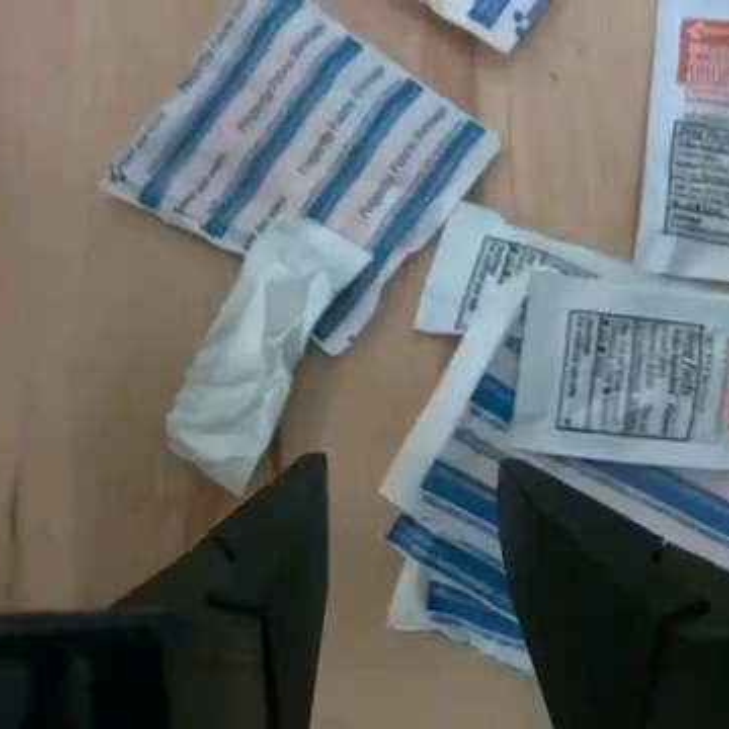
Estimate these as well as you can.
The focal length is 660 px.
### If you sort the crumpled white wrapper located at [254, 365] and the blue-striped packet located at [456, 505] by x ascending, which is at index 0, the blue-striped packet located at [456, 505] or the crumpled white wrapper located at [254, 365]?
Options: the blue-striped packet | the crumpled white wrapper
the crumpled white wrapper

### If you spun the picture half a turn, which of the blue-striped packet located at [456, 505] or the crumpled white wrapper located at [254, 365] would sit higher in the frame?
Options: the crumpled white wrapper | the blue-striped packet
the blue-striped packet

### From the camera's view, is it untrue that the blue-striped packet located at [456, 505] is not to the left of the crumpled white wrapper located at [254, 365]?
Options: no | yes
no

